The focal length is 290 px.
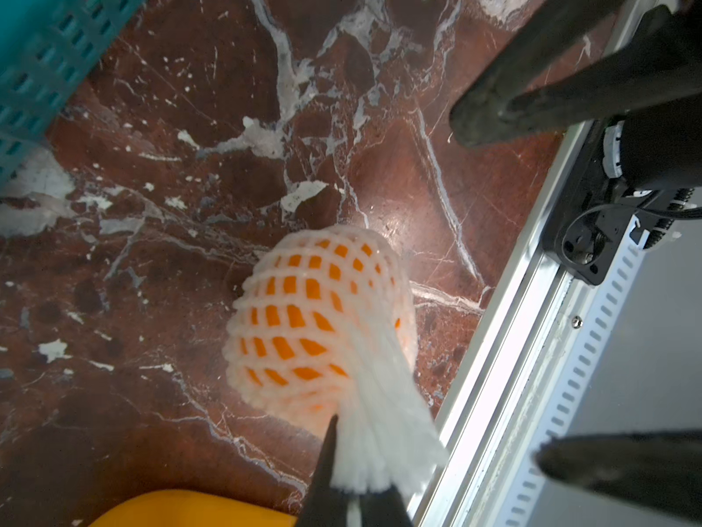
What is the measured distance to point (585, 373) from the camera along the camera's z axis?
0.835 ft

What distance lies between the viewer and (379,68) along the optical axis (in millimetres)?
167

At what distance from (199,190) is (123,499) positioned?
15.2 cm

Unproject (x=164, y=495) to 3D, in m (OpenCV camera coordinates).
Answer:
(-0.092, 0.107, 0.148)

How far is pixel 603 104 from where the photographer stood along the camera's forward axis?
0.079m

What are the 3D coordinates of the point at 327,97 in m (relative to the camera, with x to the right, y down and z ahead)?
(-0.013, -0.084, 0.160)

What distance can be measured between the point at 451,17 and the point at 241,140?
14.5cm

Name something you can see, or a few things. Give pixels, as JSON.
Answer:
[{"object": "netted orange", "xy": [310, 329]}]

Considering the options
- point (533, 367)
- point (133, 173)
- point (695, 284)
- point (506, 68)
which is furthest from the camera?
point (695, 284)

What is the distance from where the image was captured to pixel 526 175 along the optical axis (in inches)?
8.31

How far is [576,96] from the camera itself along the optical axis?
0.078m

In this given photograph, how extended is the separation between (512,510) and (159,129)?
13.83 inches

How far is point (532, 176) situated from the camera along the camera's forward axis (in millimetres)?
213

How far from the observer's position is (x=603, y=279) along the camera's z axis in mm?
236

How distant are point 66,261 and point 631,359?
424 millimetres

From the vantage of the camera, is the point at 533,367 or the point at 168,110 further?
the point at 533,367

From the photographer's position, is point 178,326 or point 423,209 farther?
point 423,209

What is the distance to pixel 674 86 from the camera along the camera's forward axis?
74 mm
